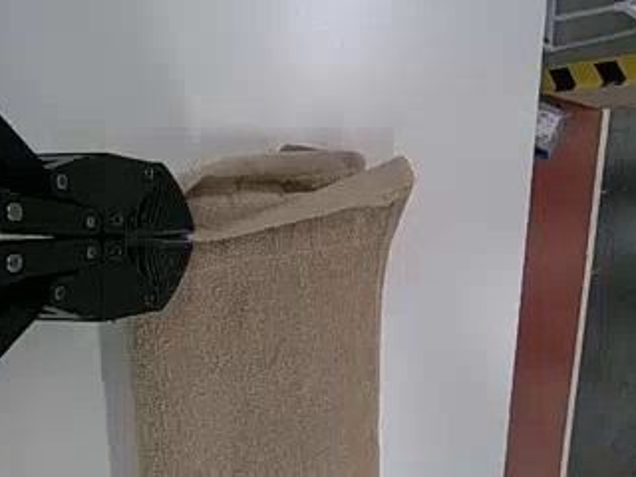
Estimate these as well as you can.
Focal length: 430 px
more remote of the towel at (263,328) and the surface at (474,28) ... the surface at (474,28)
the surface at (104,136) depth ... 0.205 m
